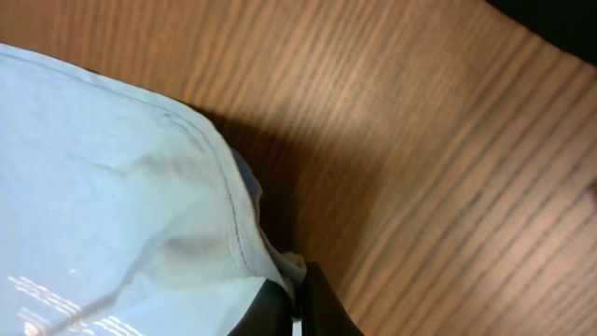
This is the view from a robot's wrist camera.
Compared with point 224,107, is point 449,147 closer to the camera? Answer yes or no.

Yes.

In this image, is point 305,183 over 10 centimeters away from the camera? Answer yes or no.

Yes.

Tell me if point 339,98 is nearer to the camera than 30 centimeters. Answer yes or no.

Yes.

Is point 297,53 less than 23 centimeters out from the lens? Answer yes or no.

Yes.

